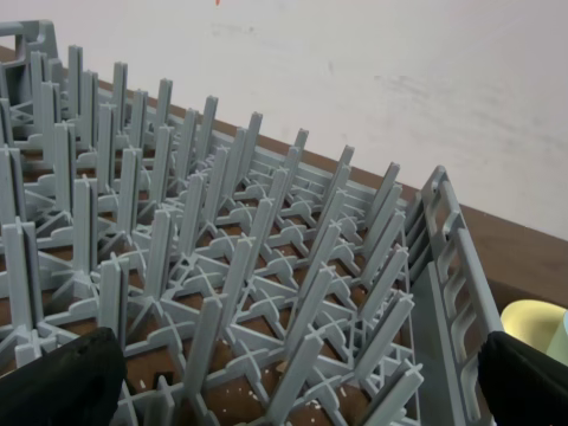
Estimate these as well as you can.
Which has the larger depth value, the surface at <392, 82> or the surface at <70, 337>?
surface at <392, 82>
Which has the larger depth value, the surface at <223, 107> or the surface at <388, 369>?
surface at <223, 107>
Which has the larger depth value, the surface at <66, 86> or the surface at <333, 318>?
surface at <66, 86>
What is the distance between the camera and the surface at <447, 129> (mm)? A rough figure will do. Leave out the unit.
564
